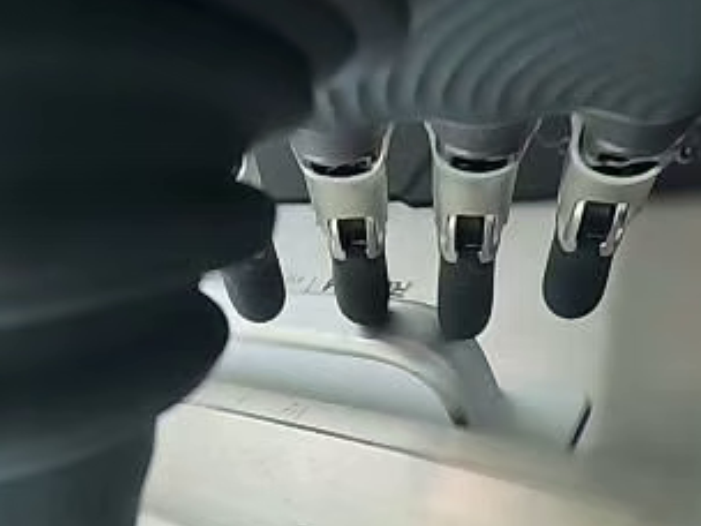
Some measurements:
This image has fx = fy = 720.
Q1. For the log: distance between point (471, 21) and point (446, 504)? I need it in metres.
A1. 0.11

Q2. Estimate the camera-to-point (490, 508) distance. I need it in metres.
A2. 0.14

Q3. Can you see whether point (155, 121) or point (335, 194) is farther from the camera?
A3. point (335, 194)

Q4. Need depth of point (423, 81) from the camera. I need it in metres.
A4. 0.07

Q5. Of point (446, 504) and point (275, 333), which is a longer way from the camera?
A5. point (275, 333)

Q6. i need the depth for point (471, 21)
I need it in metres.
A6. 0.06

